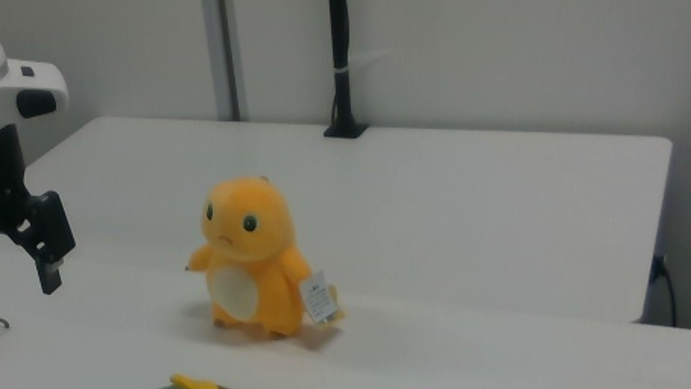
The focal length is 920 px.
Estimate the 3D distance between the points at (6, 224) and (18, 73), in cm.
13.4
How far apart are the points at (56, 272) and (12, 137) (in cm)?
13.4
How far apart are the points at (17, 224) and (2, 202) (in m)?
0.025
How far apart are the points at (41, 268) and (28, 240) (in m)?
0.031
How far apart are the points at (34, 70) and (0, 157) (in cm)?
8.0
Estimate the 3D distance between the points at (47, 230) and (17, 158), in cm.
6.8
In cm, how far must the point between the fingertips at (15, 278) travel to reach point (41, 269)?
5.8
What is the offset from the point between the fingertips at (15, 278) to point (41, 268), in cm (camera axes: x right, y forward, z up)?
3.4, -4.7, 0.8
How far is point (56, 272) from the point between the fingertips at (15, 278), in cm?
5.9
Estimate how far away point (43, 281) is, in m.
0.866
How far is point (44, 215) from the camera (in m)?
0.812
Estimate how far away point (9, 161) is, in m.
0.804
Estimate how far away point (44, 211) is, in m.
0.812
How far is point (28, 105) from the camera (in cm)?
77.5
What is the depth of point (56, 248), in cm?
83.1
